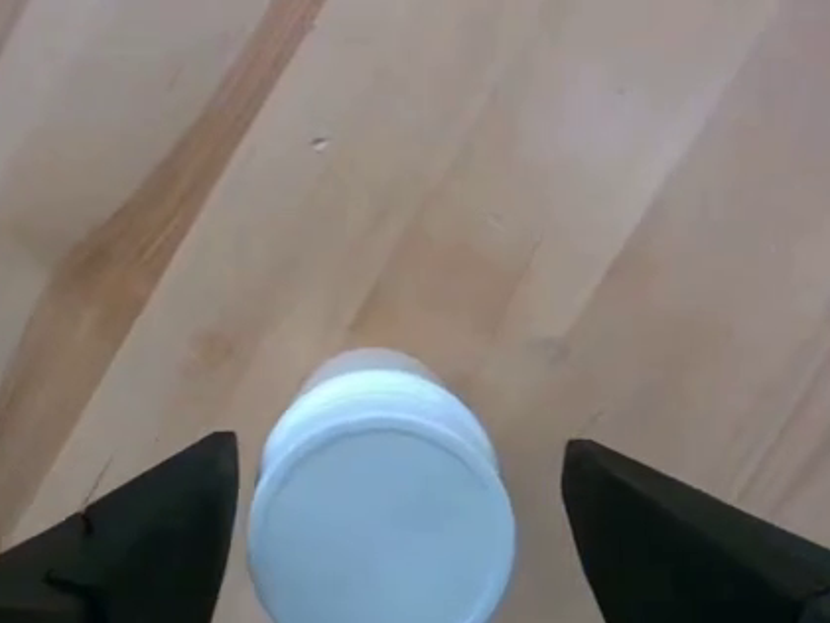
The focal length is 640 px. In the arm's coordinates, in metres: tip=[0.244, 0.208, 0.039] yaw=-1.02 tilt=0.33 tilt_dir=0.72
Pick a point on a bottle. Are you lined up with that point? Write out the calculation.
Bottle: at (385, 531)
Going straight down, the gripper lands at: (412, 472)
Error right in the picture ≈ -0.004 m
Error up in the picture ≈ -0.003 m
Picture right, in the arm's axes = (cos(yaw), sin(yaw)) = (cos(-1.02), sin(-1.02)) = (0.523, -0.852)
Picture up, in the arm's axes = (-sin(yaw), cos(yaw)) = (0.852, 0.523)
Move = error right × picture right + error up × picture up = -0.004 × (0.523, -0.852) + (-0.003) × (0.852, 0.523) = (-0.005, 0.002) m
New position = tip + move = (0.244, 0.208) + (-0.005, 0.002) = (0.239, 0.210) m
Distance to move = √((-0.005)² + 0.002²) = 0.005 m
Lined up (within 0.02 m)? 0.005 < 0.02, so yes
